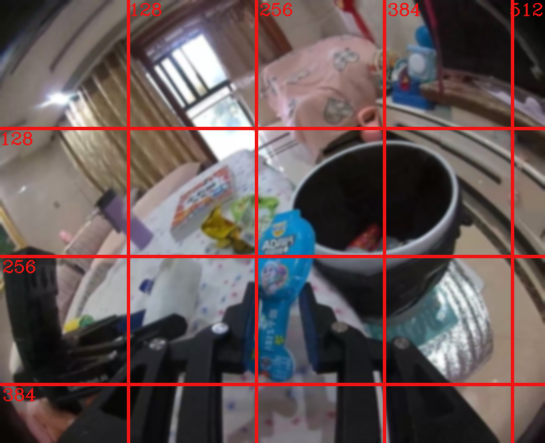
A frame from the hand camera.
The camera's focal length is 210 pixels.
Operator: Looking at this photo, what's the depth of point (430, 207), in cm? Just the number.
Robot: 21.9
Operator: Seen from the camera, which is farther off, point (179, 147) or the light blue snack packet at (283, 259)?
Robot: point (179, 147)
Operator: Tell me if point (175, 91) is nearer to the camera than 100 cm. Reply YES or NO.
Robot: NO
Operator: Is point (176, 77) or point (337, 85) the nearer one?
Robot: point (337, 85)
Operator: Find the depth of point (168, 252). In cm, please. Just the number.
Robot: 40.4
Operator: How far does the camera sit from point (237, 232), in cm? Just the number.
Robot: 26.1
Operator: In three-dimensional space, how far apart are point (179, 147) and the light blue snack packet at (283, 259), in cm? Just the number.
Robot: 236.6
